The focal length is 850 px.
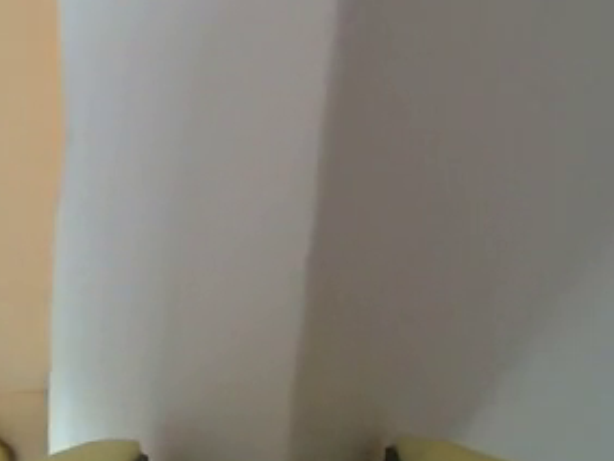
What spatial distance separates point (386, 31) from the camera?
0.080 meters

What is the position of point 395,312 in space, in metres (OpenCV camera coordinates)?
(0.009, 0.009, 0.094)

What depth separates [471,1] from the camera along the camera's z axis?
0.088 m

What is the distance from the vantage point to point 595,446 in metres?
0.151

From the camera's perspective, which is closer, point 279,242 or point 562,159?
point 279,242

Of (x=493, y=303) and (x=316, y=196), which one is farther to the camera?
(x=493, y=303)

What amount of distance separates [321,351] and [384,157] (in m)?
0.020

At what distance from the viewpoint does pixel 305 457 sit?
0.091m

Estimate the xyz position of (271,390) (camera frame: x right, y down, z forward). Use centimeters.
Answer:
(-0.4, 1.6, 8.9)

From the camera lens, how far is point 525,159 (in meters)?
0.105

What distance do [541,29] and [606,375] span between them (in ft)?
0.227

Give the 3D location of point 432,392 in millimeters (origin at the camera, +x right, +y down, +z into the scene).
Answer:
(15, 19, 105)

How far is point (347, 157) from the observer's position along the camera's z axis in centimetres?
8.2

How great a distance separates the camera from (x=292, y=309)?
8.4 centimetres

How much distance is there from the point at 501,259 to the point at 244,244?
0.119 ft

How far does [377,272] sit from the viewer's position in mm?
90

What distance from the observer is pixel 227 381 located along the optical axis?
93 mm

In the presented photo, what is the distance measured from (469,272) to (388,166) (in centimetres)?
2.3

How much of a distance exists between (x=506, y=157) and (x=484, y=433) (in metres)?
0.039

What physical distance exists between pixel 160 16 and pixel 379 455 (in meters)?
0.056
